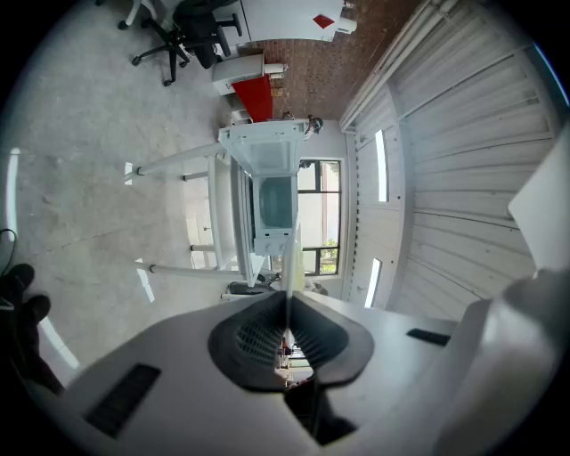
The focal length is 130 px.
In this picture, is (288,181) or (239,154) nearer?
(239,154)

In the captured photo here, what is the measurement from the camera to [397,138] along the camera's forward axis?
1.37 m

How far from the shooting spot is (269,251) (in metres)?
0.65

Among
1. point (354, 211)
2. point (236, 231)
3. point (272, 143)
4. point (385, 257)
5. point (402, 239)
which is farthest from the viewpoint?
point (354, 211)

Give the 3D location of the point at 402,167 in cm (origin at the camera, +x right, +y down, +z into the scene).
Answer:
(159.6, -80.1, 141.7)

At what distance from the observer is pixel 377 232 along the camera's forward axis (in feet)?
7.94

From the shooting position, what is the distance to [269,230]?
66.9cm

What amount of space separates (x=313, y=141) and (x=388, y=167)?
6.371 ft

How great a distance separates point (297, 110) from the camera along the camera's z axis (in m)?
2.59

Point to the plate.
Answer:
[291,263]

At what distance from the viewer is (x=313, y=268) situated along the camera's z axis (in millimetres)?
3783

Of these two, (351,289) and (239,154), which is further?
(351,289)

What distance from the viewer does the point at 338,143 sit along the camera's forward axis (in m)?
3.04

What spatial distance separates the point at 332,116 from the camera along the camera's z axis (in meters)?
2.73

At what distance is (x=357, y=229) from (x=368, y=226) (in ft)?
1.65

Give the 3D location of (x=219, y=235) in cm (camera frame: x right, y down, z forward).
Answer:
(-34.7, 5.0, 66.1)

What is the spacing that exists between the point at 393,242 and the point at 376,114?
96.88 inches

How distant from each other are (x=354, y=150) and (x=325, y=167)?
34.08 inches
